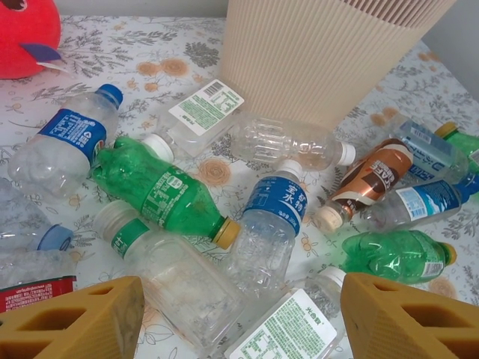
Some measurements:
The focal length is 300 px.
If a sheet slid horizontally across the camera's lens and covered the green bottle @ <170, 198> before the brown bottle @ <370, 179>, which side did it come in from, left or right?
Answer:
Left
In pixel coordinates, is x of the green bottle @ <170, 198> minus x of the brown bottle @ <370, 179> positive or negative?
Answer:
Negative
